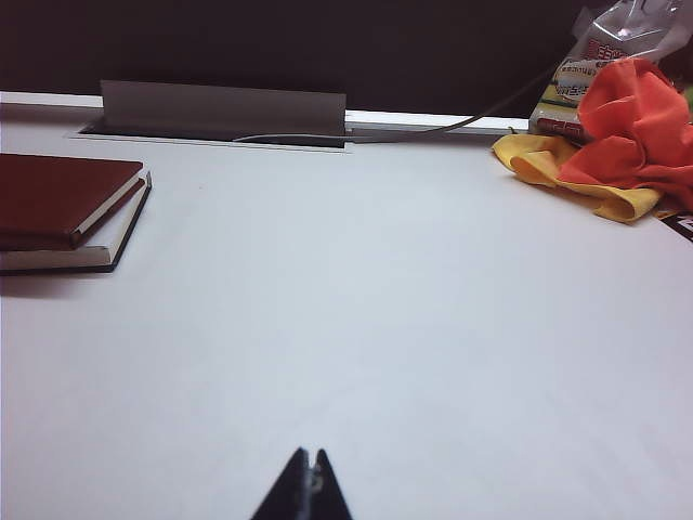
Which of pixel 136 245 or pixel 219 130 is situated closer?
pixel 136 245

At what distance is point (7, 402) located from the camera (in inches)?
11.06

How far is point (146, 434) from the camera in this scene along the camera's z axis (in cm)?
26.8

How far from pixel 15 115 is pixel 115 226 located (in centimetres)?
49.0

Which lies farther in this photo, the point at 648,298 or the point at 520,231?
the point at 520,231

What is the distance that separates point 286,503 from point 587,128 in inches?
25.35

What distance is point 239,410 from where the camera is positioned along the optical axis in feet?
0.938

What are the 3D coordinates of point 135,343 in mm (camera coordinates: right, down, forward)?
(-144, 57, 329)

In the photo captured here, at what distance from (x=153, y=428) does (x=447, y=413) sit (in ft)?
0.549

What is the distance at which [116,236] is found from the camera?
0.408 metres

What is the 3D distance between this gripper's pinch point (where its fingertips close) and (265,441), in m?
0.187

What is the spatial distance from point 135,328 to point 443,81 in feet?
2.002

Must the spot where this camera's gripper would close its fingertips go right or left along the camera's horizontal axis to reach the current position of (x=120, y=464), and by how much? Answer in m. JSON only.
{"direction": "left", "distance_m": 0.109}

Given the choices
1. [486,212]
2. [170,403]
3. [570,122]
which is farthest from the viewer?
[570,122]

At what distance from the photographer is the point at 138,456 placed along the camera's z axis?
25.6 cm

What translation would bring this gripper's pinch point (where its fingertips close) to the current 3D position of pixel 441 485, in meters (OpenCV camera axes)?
(0.054, 0.078, 0.156)

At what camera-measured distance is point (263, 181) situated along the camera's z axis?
1.910ft

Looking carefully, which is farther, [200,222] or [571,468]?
[200,222]

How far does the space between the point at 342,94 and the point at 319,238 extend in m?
0.371

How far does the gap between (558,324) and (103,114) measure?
28.95 inches

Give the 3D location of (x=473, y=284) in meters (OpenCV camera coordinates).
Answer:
(0.102, 0.022, 0.416)

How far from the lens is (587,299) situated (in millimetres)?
406

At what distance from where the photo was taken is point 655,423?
0.296 meters

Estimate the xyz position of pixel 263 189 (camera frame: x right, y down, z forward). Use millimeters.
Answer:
(-102, -79, 563)

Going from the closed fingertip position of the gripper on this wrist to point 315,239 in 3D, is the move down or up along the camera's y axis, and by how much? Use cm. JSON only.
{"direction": "up", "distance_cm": 5.5}

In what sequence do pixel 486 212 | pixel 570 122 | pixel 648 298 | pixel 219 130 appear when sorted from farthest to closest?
pixel 219 130 > pixel 570 122 > pixel 486 212 > pixel 648 298

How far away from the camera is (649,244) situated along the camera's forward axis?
498mm
